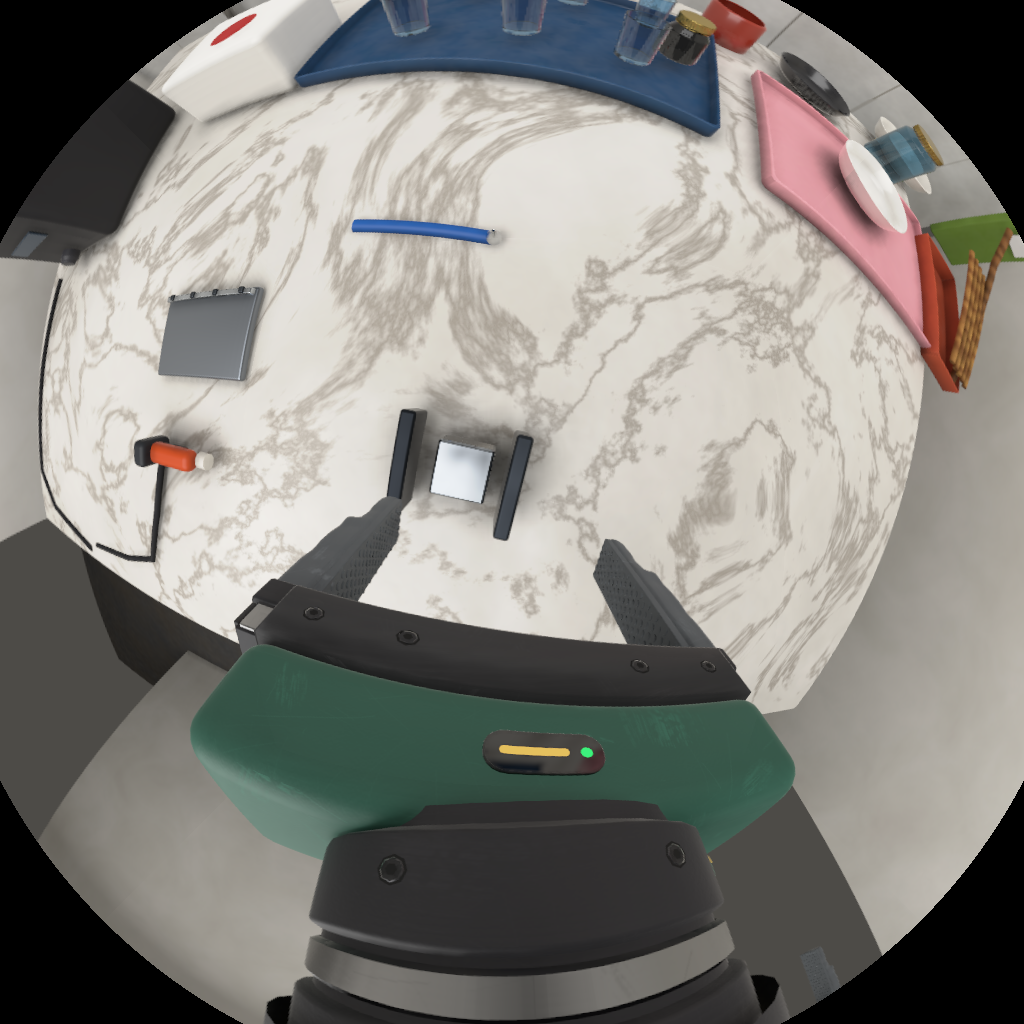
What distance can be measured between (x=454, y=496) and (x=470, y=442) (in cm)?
5.0

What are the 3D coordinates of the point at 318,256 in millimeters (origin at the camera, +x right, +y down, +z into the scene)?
(-204, -270, 258)

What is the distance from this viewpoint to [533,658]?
6.7 centimetres

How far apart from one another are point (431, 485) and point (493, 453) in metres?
0.061

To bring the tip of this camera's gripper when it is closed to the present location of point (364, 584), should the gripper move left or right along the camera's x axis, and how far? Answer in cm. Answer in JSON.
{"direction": "left", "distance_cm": 5.4}

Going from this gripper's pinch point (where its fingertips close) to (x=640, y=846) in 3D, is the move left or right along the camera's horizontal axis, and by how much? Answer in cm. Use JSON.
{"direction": "right", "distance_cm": 2.0}

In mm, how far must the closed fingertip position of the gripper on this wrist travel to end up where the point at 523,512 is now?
168

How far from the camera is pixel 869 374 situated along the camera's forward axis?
303 millimetres

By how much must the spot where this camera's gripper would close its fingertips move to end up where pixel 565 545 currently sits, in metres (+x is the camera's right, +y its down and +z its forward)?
(0.062, 0.020, 0.179)

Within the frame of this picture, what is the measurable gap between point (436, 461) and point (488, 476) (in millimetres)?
47

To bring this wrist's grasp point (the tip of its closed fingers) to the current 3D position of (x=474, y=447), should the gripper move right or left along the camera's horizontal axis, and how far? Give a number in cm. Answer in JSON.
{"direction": "left", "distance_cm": 2.6}

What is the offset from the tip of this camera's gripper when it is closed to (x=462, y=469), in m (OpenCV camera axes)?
(-0.037, -0.051, 0.111)

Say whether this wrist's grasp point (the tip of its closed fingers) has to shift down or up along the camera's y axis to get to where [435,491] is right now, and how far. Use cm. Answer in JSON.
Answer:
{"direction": "up", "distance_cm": 3.3}

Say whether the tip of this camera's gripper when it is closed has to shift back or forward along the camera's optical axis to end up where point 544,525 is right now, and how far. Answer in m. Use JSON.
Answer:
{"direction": "forward", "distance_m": 0.171}

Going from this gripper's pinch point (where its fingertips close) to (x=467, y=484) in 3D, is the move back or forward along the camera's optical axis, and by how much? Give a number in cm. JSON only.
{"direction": "forward", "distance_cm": 11.5}

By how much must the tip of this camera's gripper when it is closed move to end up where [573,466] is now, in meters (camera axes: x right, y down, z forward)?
(0.066, -0.060, 0.154)

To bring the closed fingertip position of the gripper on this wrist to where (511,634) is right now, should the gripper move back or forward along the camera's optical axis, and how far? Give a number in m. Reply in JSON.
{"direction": "back", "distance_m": 0.112}

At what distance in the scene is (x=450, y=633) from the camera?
6.9 centimetres

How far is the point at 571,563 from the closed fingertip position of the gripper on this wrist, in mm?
202

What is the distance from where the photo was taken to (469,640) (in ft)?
0.223
